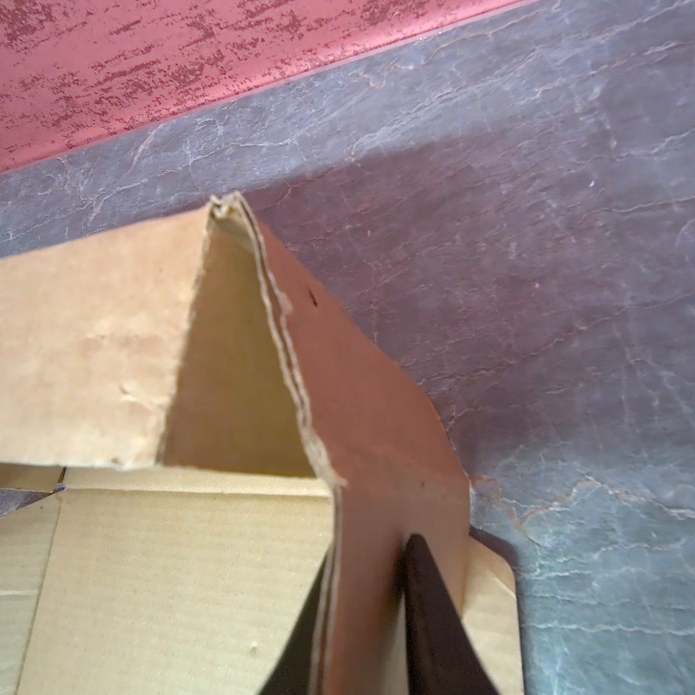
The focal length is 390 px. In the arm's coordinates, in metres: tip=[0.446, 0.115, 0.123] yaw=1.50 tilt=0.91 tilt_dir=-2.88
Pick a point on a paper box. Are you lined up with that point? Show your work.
Paper box: pixel (149, 351)
Going straight down, the gripper lands at: (459, 535)
Gap right in the image ≈ -0.025 m
Gap up in the image ≈ 0.036 m
Image right, in the arm's axes = (cos(yaw), sin(yaw)) = (cos(1.50), sin(1.50)) = (0.071, 0.997)
Image up, in the arm's axes = (-sin(yaw), cos(yaw)) = (-0.997, 0.071)
Move = gap right × image right + gap up × image up = -0.025 × (0.071, 0.997) + 0.036 × (-0.997, 0.071) = (-0.038, -0.022) m
Target = tip + move = (0.446, 0.115) + (-0.038, -0.022) = (0.408, 0.093) m
Distance to move = √((-0.038)² + (-0.022)²) = 0.044 m
Lined up (within 0.02 m)? 0.044 ≥ 0.02, so no
